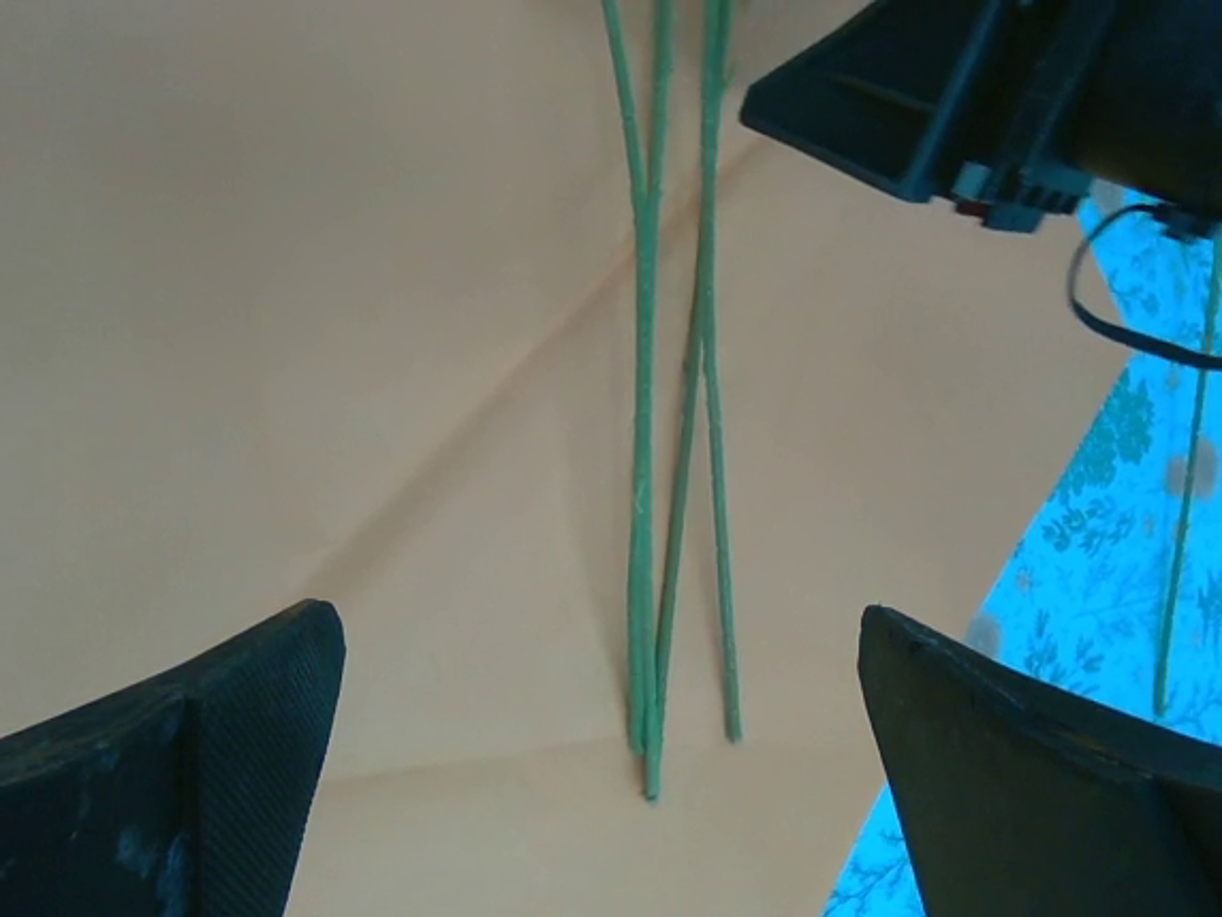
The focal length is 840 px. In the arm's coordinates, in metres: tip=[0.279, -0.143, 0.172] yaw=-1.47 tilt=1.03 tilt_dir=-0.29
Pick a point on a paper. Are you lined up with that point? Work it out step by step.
Paper: pixel (278, 268)
Going straight down, the gripper lands at: (352, 586)
Error right in the picture ~ -0.027 m
Error up in the picture ~ 0.104 m
Picture right, in the arm's axes = (cos(yaw), sin(yaw)) = (cos(-1.47), sin(-1.47)) = (0.101, -0.995)
Picture up, in the arm's axes = (-sin(yaw), cos(yaw)) = (0.995, 0.101)
Move = error right * picture right + error up * picture up = -0.027 * (0.101, -0.995) + 0.104 * (0.995, 0.101) = (0.101, 0.037) m
Goal = tip + move = (0.279, -0.143) + (0.101, 0.037) = (0.380, -0.106) m
Distance to move = sqrt(0.101**2 + 0.037**2) = 0.108 m
Lined up (within 0.02 m)? 0.108 >= 0.02, so no
